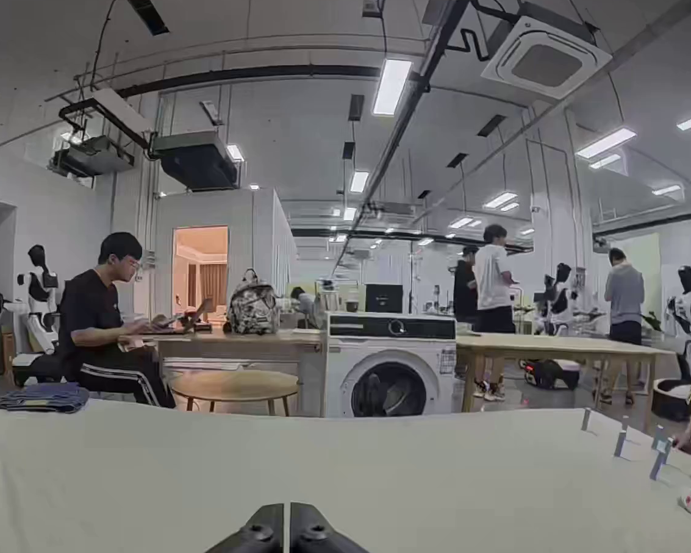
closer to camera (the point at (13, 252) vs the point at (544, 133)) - The point at (13, 252)
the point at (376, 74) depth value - 3.83 m
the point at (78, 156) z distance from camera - 4.39 m
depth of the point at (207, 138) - 4.90 m
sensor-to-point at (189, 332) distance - 1.63 m
